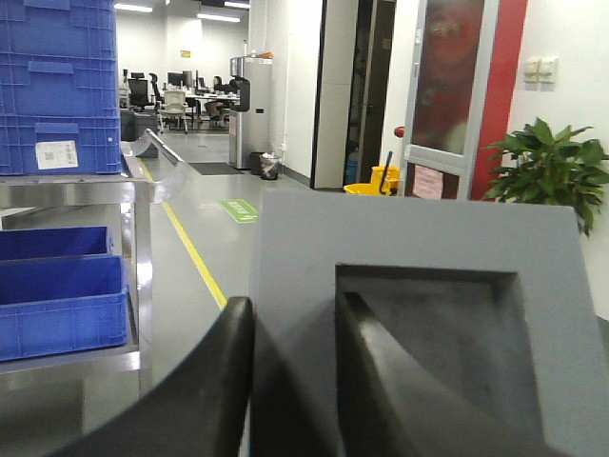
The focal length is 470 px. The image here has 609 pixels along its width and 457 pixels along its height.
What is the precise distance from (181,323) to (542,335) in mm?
2262

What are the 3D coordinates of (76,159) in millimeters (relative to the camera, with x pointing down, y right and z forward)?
(-139, -608, 1327)

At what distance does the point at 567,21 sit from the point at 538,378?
2799 millimetres

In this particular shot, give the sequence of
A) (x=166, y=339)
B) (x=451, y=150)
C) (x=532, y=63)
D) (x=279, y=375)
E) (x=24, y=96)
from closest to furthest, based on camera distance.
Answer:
1. (x=279, y=375)
2. (x=24, y=96)
3. (x=166, y=339)
4. (x=532, y=63)
5. (x=451, y=150)

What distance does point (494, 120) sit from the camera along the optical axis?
271.2 centimetres

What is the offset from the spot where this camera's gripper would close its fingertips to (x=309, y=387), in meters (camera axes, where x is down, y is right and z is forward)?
(0.011, 0.003, -0.010)

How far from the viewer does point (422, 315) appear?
0.13 metres

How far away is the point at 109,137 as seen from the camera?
136.3 cm

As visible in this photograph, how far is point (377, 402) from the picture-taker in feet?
0.25

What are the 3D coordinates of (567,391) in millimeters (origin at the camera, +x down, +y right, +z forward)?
(47, 70, 123)

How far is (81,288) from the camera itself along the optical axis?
1573mm

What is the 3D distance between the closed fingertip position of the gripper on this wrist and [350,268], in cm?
2.2

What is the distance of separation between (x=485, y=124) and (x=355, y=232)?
2.82 meters

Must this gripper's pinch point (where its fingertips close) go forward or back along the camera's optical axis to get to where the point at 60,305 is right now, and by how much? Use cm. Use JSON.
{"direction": "forward", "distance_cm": 115.7}

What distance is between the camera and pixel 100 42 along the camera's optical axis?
1299mm

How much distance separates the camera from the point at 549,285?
5.16 inches

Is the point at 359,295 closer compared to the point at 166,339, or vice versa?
the point at 359,295

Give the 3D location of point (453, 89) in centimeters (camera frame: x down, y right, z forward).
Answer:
(-72.2, 96.3, 287.1)

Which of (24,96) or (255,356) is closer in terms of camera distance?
(255,356)

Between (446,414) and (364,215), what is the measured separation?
69 millimetres

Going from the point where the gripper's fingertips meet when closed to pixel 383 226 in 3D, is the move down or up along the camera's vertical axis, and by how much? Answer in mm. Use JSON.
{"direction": "up", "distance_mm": 25}

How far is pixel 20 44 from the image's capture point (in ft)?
3.95

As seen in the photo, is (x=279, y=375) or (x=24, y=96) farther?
(x=24, y=96)

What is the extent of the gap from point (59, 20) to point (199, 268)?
186.1 cm

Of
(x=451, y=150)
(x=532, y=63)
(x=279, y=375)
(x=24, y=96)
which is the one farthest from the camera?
(x=451, y=150)

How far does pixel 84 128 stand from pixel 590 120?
2255 millimetres

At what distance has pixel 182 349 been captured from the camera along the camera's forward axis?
2.04 meters
